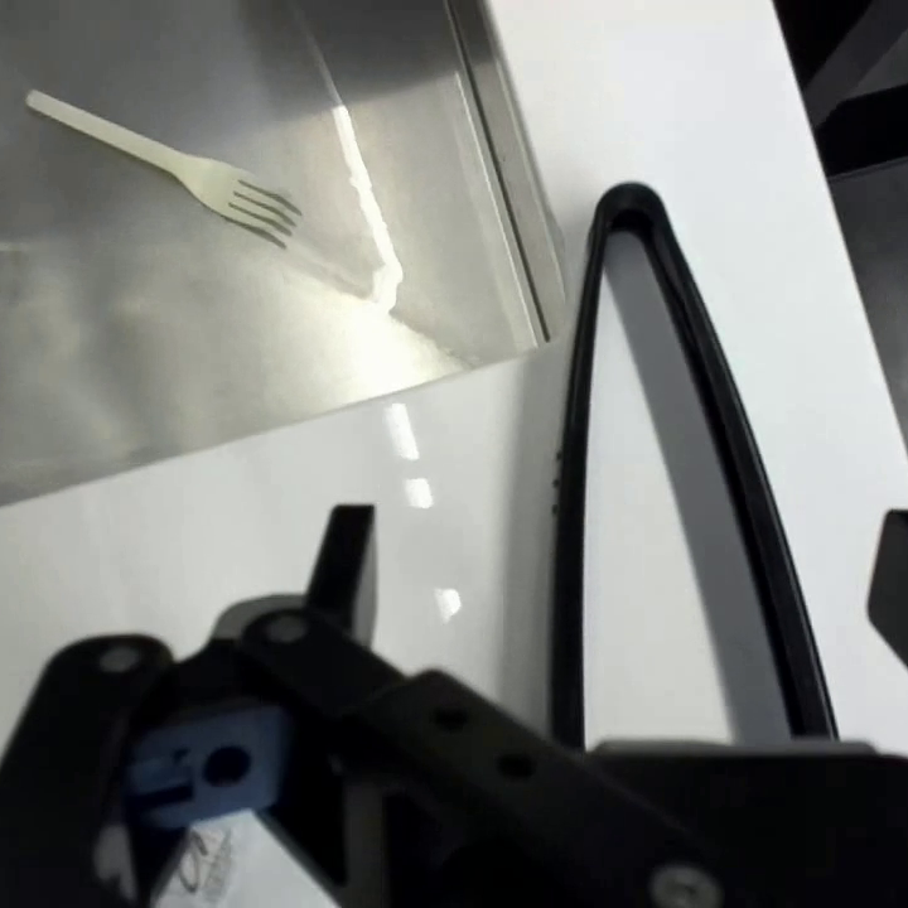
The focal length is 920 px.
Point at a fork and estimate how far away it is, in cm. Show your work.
Pixel: (221, 184)
Opposite edges: (77, 107), (295, 228)
Size in pixels = sqrt((295 - 77)**2 + (228 - 107)**2) = 249 px
Physical size ~ 13.1 cm
Distance from the camera = focal length * physical size / size in pixels = 920 * 13.1 / 249 = 48.4 cm
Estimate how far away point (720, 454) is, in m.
0.281
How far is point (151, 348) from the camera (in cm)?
48.0
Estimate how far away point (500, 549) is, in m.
0.294
